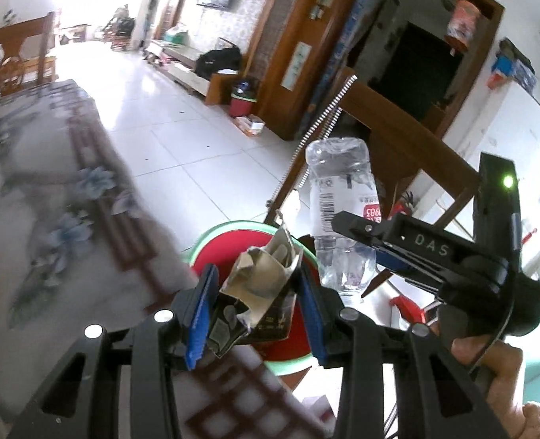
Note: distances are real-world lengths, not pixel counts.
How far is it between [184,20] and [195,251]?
3851 millimetres

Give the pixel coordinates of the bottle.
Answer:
(339, 201)

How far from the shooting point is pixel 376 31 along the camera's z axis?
6.661ft

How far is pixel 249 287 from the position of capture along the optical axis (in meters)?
0.11

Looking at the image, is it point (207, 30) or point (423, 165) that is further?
point (207, 30)

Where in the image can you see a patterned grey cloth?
(46, 213)

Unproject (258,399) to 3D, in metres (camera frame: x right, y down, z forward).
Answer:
(-0.007, 0.151, 0.164)

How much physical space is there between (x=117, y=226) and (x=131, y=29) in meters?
5.03

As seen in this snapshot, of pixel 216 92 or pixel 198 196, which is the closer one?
pixel 198 196

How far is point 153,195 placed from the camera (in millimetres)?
1263

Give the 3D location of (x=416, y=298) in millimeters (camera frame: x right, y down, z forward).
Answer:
(1028, 560, 1428)

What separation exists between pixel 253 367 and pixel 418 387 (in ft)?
0.57

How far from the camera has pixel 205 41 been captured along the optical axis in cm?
246.6

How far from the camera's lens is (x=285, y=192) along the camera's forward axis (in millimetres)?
656

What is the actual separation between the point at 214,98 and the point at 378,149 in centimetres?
225.2

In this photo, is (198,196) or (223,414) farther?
(198,196)

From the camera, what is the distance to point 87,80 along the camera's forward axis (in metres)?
1.93

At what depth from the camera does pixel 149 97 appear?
2.05 meters

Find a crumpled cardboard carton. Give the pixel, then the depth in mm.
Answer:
(260, 288), 106 mm

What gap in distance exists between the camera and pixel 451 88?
2.36m
